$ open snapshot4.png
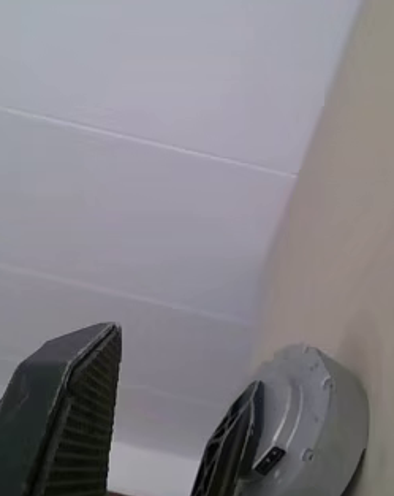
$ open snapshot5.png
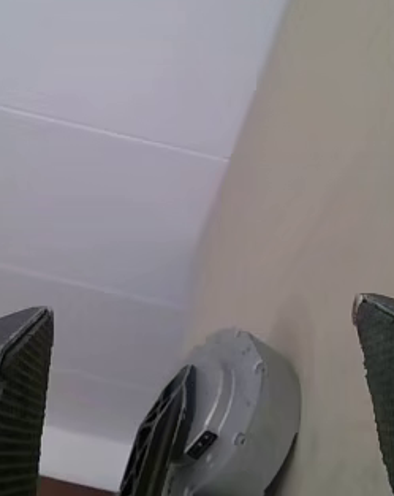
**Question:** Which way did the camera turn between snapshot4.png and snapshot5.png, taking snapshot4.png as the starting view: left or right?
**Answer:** right

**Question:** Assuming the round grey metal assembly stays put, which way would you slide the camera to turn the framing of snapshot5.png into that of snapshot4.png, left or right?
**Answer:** left

